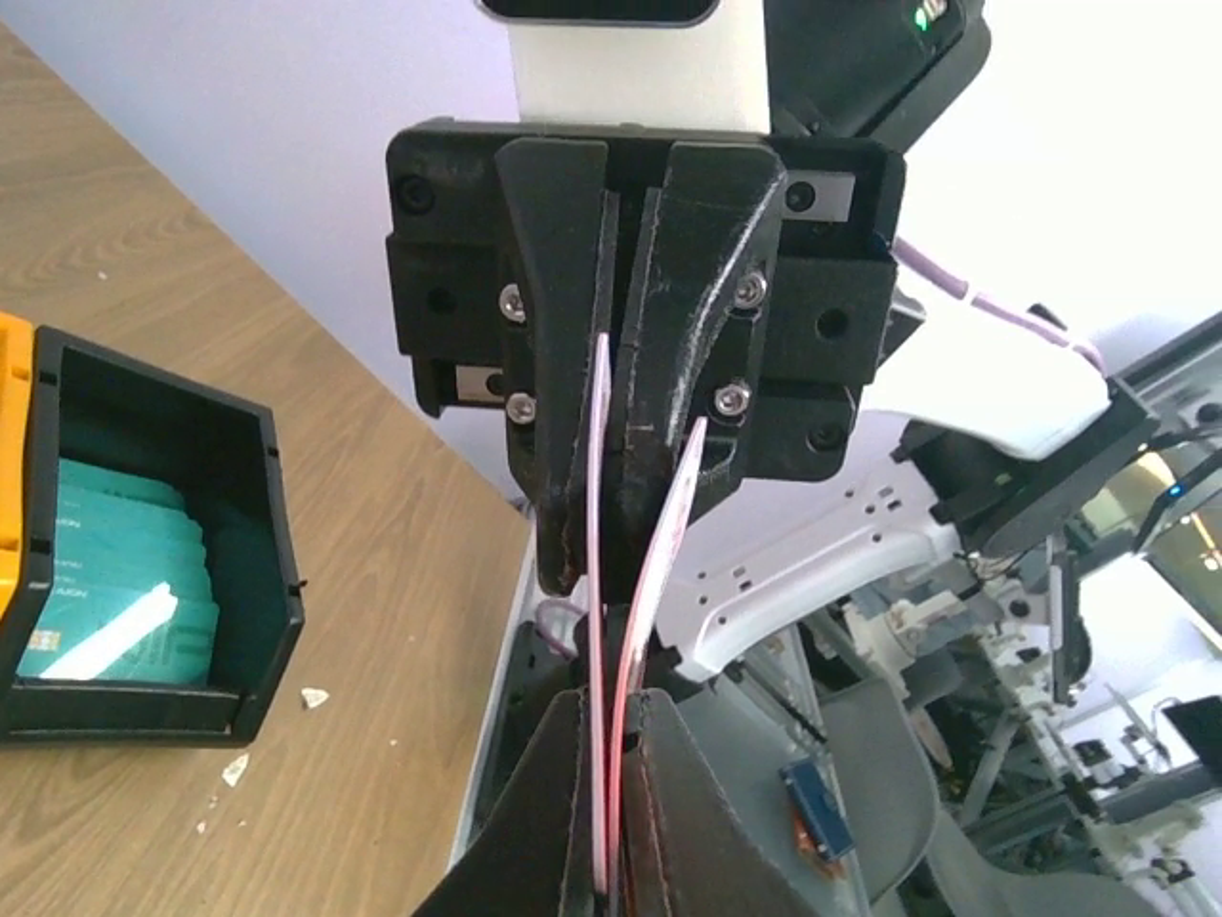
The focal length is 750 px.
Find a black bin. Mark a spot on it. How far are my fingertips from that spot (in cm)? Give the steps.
Where the fingertips would meet: pixel (614, 735), depth ≈ 9.5 cm
Black bin: pixel (270, 575), depth ≈ 37.6 cm
Ahead = object depth − fingertip depth = 37.6 − 9.5 = 28.1 cm
Right of the fingertips ≈ -17.1 cm
Down from the fingertips ≈ 2.1 cm
Distance = √(ahead² + right² + down²) = √(28.1² + (-17.1)² + 2.1²) = 33.0 cm
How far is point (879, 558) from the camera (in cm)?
45.2
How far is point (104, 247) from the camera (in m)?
0.518
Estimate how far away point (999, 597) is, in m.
0.912
